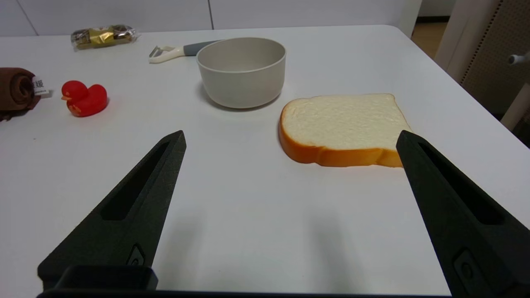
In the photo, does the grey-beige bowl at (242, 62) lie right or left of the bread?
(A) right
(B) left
B

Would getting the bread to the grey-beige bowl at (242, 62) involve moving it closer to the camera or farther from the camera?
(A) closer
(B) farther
B

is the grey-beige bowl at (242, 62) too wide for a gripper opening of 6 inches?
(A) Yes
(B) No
B

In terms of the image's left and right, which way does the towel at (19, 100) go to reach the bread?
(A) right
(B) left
A

